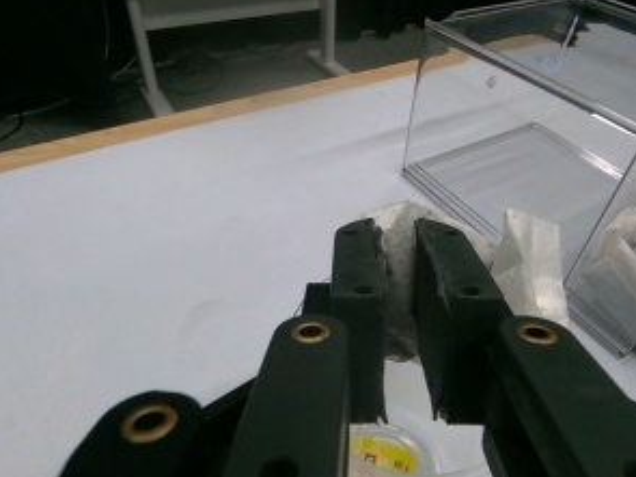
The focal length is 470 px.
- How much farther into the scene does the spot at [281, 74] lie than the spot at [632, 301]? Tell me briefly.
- Approximately 1.769 metres.
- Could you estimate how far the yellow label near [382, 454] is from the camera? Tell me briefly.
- Approximately 0.200 metres.
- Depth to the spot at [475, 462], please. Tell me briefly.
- About 0.196 metres from the camera.
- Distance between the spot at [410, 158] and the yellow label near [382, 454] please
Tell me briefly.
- I get 0.201 metres.
